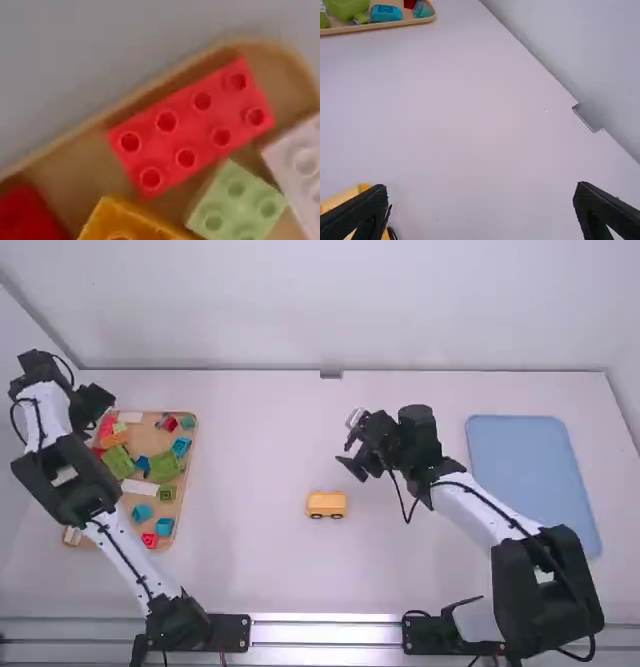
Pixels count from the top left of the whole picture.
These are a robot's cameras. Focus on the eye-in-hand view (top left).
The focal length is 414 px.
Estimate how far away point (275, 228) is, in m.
0.193
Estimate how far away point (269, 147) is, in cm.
17.3
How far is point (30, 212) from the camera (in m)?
0.151
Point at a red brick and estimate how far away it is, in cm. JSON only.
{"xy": [190, 127], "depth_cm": 16.7}
